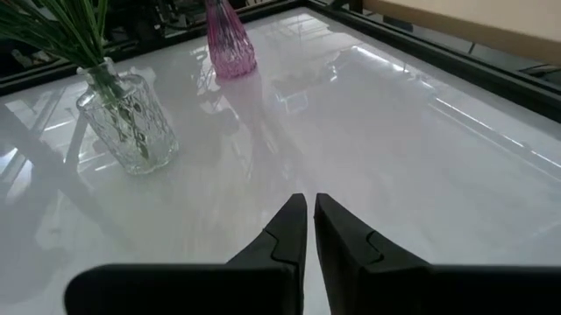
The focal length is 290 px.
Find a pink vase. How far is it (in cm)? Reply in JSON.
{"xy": [230, 47], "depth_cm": 41.6}
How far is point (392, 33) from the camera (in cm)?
42.4
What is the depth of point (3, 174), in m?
0.353
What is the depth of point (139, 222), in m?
0.248
